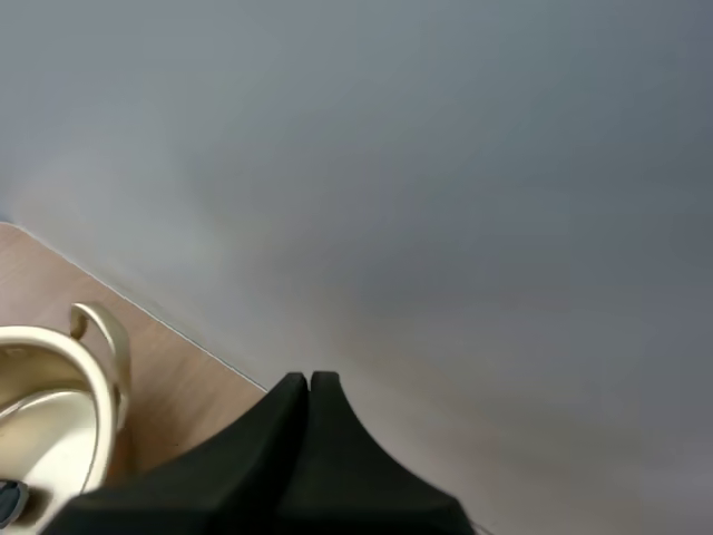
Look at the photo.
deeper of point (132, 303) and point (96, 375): point (132, 303)
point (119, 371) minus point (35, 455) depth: -4 cm
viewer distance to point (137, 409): 32 cm
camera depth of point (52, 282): 38 cm
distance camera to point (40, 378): 31 cm
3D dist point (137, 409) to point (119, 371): 7 cm
